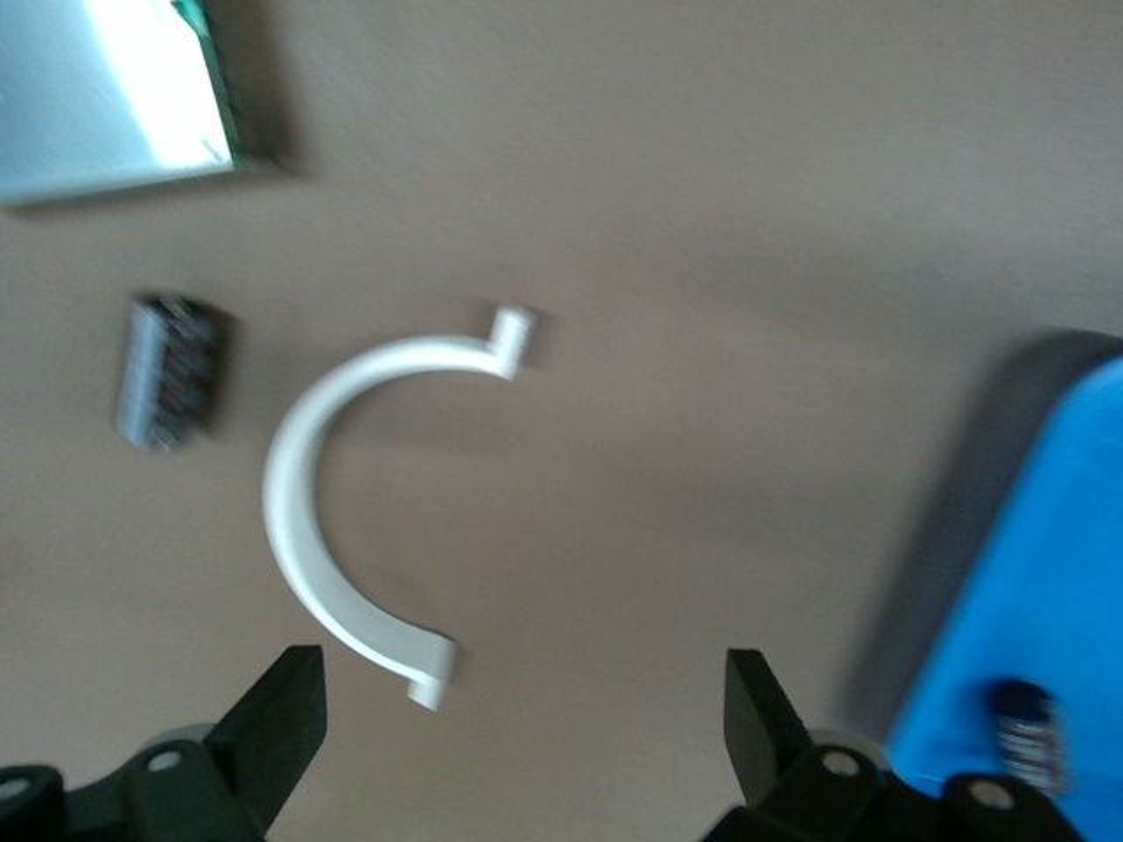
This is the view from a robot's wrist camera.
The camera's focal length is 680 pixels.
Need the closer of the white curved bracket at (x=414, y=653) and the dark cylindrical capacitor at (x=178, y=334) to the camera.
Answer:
The dark cylindrical capacitor.
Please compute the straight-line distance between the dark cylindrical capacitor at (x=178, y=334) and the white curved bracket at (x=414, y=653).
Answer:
178 mm.
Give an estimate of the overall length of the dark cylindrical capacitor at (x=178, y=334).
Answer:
67 mm.
